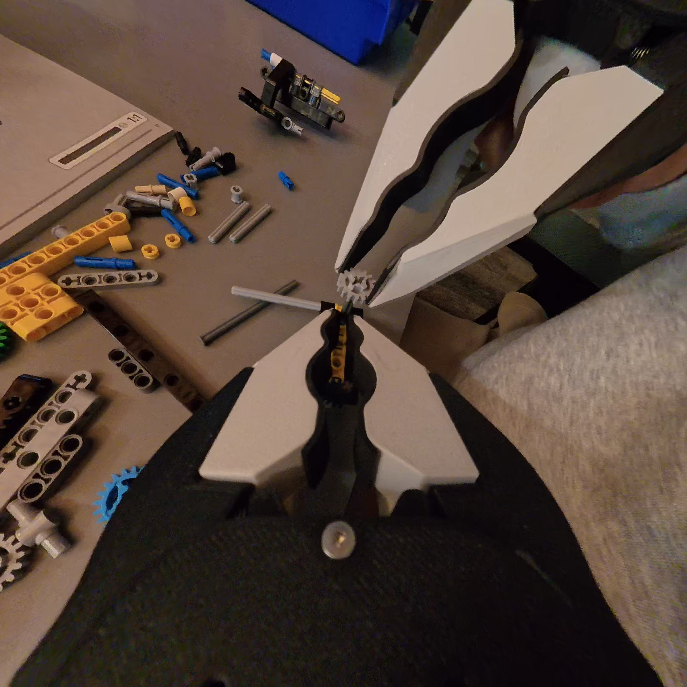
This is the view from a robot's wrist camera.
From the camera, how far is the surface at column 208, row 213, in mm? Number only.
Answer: 178
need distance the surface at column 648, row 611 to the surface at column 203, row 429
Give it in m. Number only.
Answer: 0.148
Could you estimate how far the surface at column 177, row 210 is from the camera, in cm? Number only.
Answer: 17.2
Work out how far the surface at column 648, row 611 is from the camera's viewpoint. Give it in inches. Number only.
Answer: 3.6
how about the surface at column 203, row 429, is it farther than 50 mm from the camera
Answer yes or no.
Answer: Yes
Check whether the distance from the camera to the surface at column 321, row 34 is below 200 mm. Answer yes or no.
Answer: No
